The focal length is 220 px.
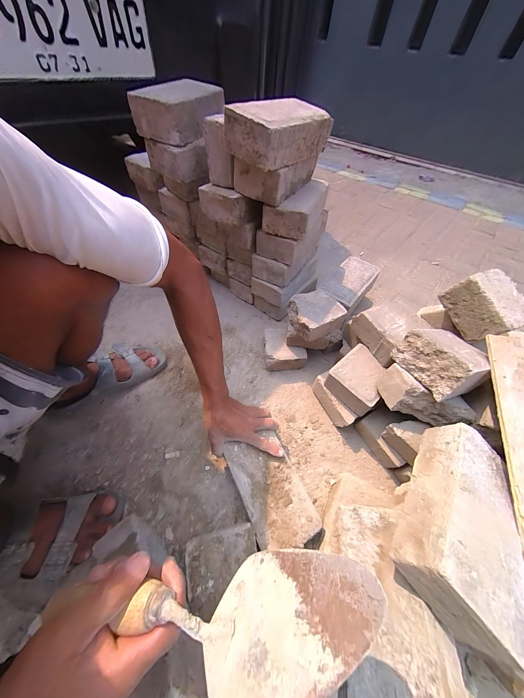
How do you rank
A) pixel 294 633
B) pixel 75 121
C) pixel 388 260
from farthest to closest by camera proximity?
pixel 388 260 > pixel 75 121 > pixel 294 633

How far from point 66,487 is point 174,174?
0.680m

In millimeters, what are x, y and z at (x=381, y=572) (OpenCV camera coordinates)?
(150, 282, 282)

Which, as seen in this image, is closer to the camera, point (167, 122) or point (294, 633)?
point (294, 633)

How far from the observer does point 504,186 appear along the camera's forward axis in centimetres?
138.0

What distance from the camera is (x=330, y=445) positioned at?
1.642 feet

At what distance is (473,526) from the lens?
238mm

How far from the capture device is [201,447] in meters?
0.477

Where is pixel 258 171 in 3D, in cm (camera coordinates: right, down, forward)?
(-0.6, -33.5, 42.2)

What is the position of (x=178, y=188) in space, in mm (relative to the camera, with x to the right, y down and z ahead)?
(-217, -416, 579)

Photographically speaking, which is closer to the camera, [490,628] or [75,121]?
[490,628]

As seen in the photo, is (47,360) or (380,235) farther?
(380,235)

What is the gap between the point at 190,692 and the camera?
19.9cm

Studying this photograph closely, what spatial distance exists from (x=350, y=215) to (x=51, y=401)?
1.303 m

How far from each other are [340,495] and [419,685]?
0.194m

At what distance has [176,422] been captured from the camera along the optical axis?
0.510 m

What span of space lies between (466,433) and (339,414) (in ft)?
0.684

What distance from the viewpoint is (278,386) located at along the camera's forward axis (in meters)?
0.581

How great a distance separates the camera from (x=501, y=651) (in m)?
0.198

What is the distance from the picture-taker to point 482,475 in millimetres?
284

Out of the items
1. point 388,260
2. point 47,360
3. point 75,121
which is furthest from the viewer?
point 388,260

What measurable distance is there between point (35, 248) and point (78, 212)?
0.145 feet

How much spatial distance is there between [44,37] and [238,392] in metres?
0.851
